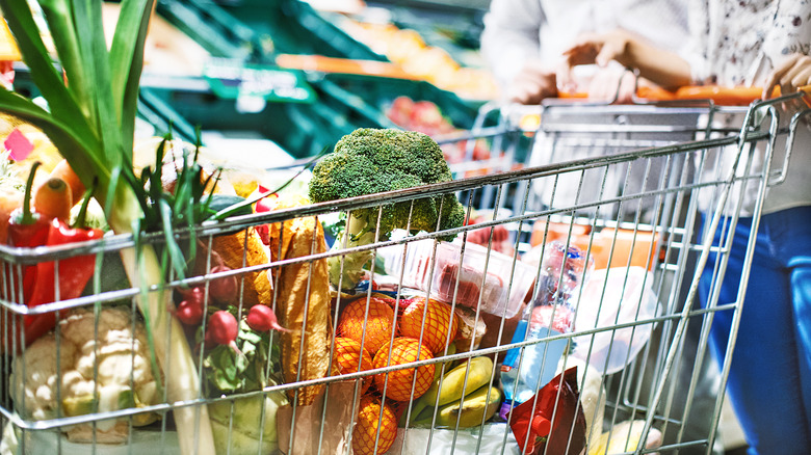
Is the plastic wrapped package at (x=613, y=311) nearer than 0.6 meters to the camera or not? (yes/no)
No
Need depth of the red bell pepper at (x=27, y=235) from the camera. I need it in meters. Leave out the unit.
0.908
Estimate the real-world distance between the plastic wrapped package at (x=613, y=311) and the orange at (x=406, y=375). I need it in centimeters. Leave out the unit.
36.5
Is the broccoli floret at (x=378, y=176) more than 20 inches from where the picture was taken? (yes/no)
Yes
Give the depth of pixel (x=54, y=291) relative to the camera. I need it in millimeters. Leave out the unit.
917
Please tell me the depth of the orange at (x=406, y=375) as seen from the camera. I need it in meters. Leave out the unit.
1.059
